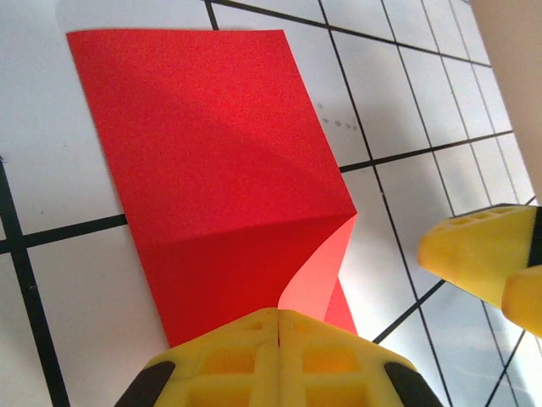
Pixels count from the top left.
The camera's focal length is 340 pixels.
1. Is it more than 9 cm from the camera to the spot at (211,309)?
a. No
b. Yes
b
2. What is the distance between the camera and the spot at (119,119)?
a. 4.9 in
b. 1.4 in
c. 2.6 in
a
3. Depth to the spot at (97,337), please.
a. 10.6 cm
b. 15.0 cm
a
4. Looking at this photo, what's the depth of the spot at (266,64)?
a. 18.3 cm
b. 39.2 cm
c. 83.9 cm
a
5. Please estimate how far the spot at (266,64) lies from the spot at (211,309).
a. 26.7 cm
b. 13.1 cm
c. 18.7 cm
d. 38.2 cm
b
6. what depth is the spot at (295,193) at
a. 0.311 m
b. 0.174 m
b
